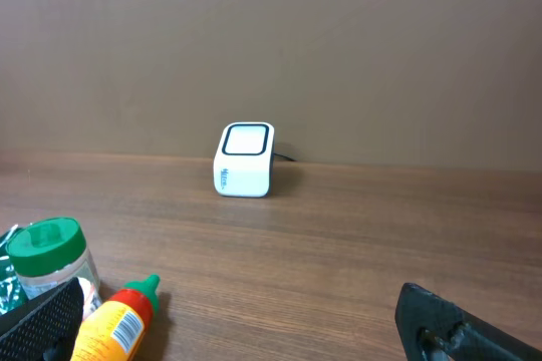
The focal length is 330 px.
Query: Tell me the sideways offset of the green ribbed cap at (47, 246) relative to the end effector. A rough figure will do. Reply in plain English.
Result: Seen from the wrist camera, the green ribbed cap at (47, 246) is offset from the fingertips by 18 cm left.
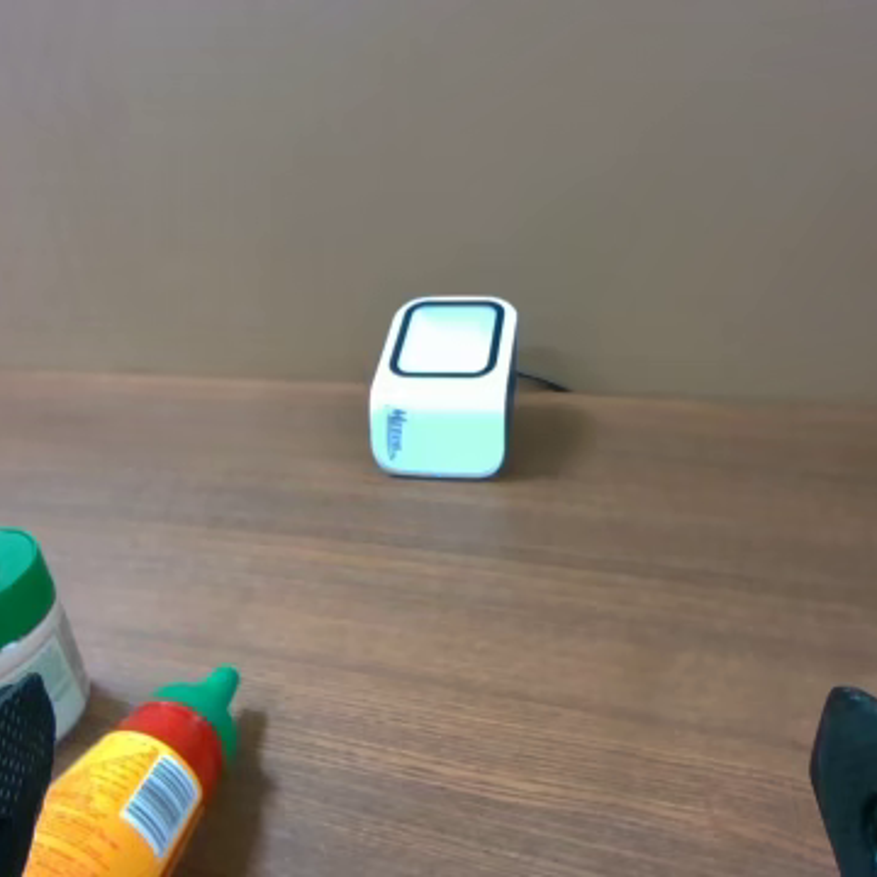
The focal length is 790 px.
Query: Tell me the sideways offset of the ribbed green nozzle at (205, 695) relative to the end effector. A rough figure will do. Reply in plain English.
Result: Seen from the wrist camera, the ribbed green nozzle at (205, 695) is offset from the fingertips by 9 cm left.
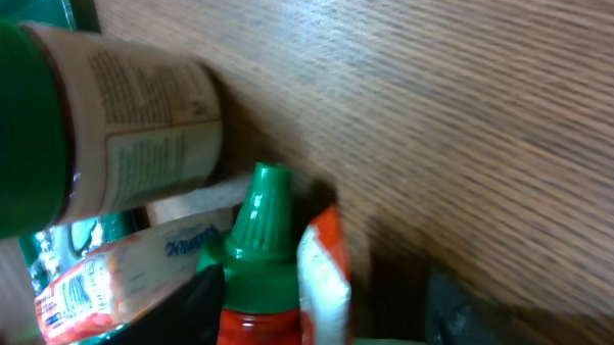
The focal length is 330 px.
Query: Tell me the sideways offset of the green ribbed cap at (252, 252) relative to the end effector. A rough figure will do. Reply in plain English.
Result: Seen from the wrist camera, the green ribbed cap at (252, 252) is offset from the fingertips by 2 cm left.
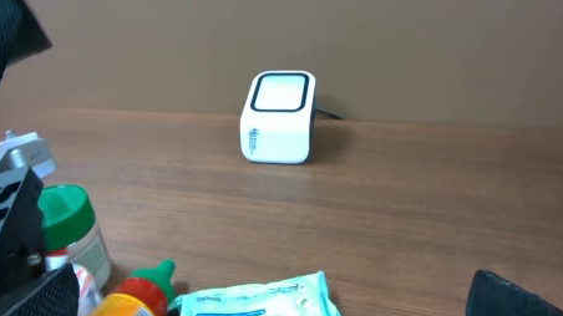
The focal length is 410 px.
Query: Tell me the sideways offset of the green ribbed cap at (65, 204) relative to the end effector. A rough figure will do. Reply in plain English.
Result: Seen from the wrist camera, the green ribbed cap at (65, 204) is offset from the fingertips by 17 cm left.
